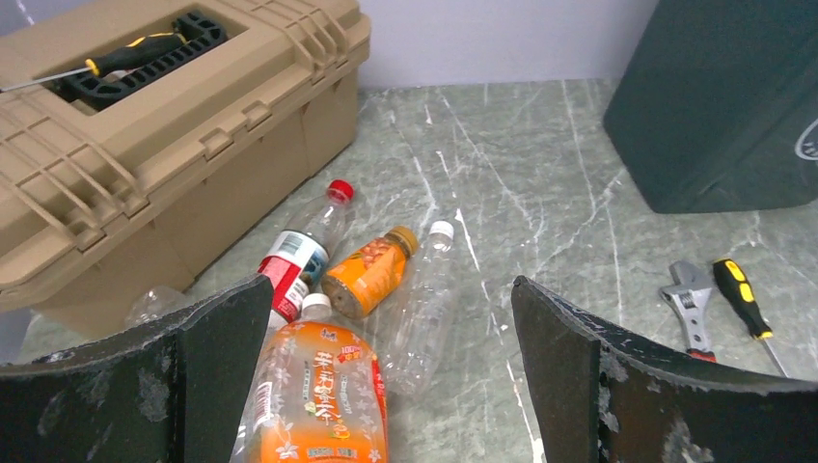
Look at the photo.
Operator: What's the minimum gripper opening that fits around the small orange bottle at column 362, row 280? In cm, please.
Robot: 5.7cm.
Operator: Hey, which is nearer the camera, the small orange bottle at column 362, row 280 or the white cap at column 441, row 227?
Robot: The small orange bottle.
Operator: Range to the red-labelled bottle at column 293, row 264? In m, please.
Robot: 0.438m.
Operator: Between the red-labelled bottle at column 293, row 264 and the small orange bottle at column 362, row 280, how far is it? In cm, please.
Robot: 7.4cm.
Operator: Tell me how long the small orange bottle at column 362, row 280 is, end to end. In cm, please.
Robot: 12.1cm.
